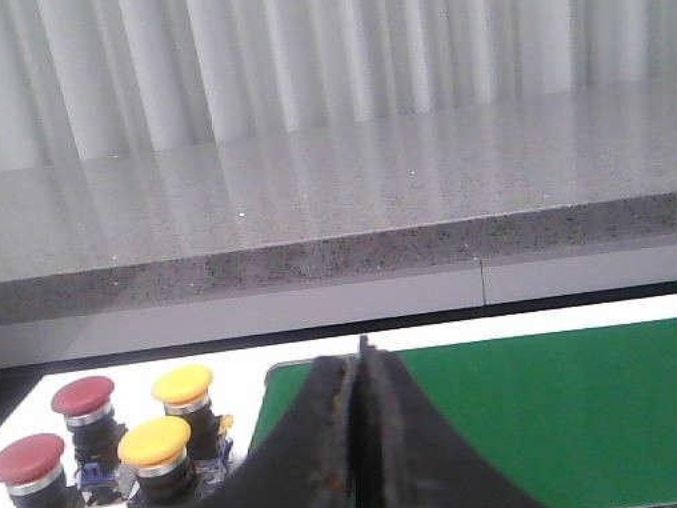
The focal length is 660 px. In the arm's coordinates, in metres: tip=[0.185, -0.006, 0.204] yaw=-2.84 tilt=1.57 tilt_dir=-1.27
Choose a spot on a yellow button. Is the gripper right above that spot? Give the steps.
Yellow button: pixel (155, 440)
Spot straight below the gripper: below the picture
Error right in the picture ≈ -0.129 m
Error up in the picture ≈ 0.200 m
Picture right, in the arm's axes = (cos(yaw), sin(yaw)) = (cos(-2.84), sin(-2.84)) = (-0.955, -0.297)
Picture up, in the arm's axes = (-sin(yaw), cos(yaw)) = (0.297, -0.955)
Move = error right · picture right + error up · picture up = -0.129 · (-0.955, -0.297) + 0.200 · (0.297, -0.955) = (0.183, -0.153) m
Target = tip + move = (0.185, -0.006) + (0.183, -0.153) = (0.368, -0.159) m
Length of the move = √(0.183² + (-0.153)²) = 0.239 m
Lined up (within 0.02 m)? 0.239 ≥ 0.02, so no
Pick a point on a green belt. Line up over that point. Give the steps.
Green belt: pixel (595, 411)
Spot straight below the gripper: below the picture
Error right in the picture ≈ 0.099 m
Error up in the picture ≈ 0.182 m
Picture right, in the arm's axes = (cos(yaw), sin(yaw)) = (cos(-2.84), sin(-2.84)) = (-0.955, -0.297)
Picture up, in the arm's axes = (-sin(yaw), cos(yaw)) = (0.297, -0.955)
Move = error right · picture right + error up · picture up = 0.099 · (-0.955, -0.297) + 0.182 · (0.297, -0.955) = (-0.040, -0.203) m
Target = tip + move = (0.185, -0.006) + (-0.040, -0.203) = (0.145, -0.209) m
Length of the move = √((-0.040)² + (-0.203)²) = 0.207 m
Lined up before moving (within 0.02 m)? 0.207 ≥ 0.02, so no
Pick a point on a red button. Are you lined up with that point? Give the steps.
Red button: pixel (84, 398)
Spot straight below the gripper: below the picture
Error right in the picture ≈ -0.190 m
Error up in the picture ≈ 0.256 m
Picture right, in the arm's axes = (cos(yaw), sin(yaw)) = (cos(-2.84), sin(-2.84)) = (-0.955, -0.297)
Picture up, in the arm's axes = (-sin(yaw), cos(yaw)) = (0.297, -0.955)
Move = error right · picture right + error up · picture up = -0.190 · (-0.955, -0.297) + 0.256 · (0.297, -0.955) = (0.257, -0.188) m
Target = tip + move = (0.185, -0.006) + (0.257, -0.188) = (0.442, -0.194) m
Length of the move = √(0.257² + (-0.188)²) = 0.318 m
Lined up (within 0.02 m)? 0.318 ≥ 0.02, so no
